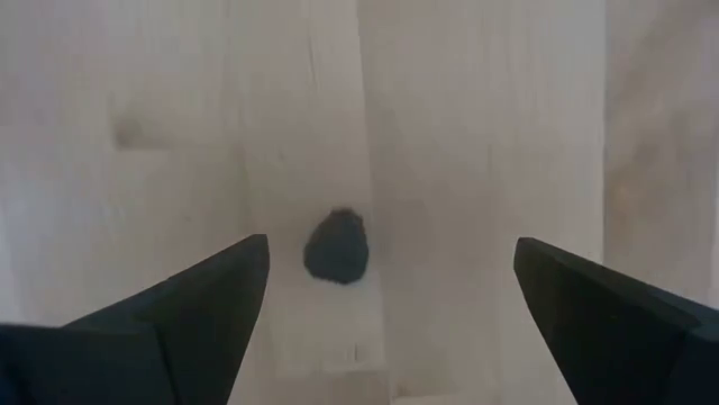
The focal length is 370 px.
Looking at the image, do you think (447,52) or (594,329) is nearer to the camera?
(594,329)

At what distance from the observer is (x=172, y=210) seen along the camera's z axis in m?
0.14

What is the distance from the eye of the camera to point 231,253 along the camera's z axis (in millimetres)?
95

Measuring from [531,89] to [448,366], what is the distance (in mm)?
116

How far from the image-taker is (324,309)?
0.15 meters

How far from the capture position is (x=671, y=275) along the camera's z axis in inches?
6.02

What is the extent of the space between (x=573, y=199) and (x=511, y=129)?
0.04 meters

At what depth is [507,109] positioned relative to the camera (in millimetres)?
139

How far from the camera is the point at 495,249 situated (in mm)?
147

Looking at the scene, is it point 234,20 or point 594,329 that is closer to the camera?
point 594,329

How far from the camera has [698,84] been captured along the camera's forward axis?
142 mm

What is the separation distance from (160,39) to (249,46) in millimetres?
31

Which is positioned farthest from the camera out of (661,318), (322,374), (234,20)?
(322,374)

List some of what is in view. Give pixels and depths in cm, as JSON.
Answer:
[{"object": "dark berry", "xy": [337, 249], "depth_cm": 14.3}]

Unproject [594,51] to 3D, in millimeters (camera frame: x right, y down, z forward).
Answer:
(89, -57, 138)

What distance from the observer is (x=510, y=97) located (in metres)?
0.14

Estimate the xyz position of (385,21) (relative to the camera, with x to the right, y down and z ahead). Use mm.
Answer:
(9, -65, 132)

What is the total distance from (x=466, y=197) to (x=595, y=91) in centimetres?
6.4
